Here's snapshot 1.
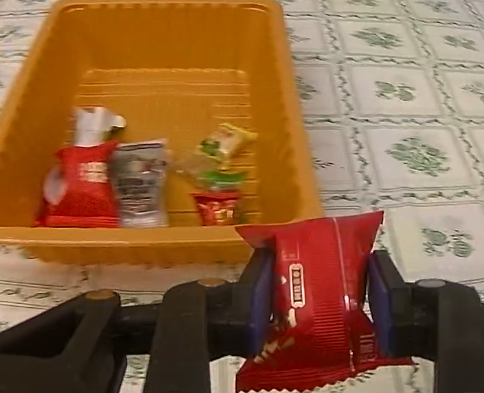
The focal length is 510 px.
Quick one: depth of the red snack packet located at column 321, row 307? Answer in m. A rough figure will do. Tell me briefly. 0.13 meters, roughly.
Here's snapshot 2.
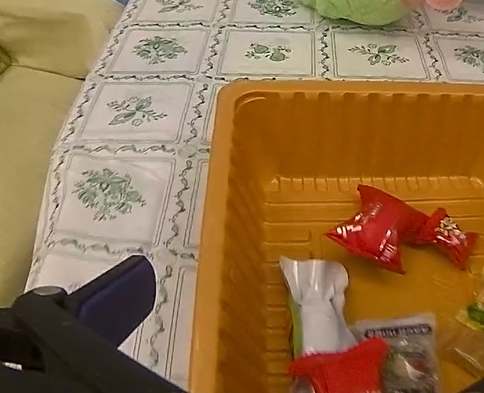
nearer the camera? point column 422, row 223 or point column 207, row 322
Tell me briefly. Point column 207, row 322 is in front.
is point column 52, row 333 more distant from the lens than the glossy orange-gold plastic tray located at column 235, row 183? No
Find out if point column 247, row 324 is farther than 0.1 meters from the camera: Yes
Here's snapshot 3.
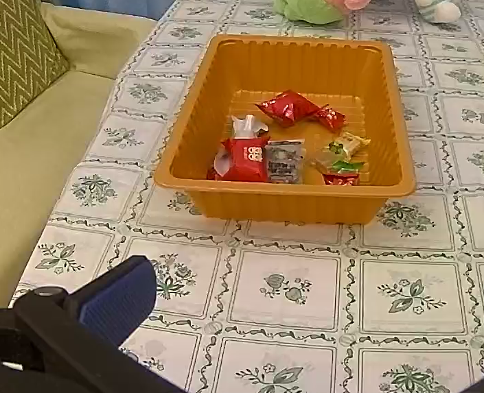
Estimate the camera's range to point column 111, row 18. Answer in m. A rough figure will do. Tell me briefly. Its depth is about 1.25 meters.
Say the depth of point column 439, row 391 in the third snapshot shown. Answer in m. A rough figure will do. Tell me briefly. 0.33 meters, roughly.
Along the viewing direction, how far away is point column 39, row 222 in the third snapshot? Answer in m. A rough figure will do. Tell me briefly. About 0.97 meters from the camera.
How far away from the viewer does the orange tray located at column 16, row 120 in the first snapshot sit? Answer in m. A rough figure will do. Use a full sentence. The orange tray located at column 16, row 120 in the first snapshot sits about 0.34 meters away.
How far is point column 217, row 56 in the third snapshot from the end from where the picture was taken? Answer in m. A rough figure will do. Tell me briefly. 0.47 meters.
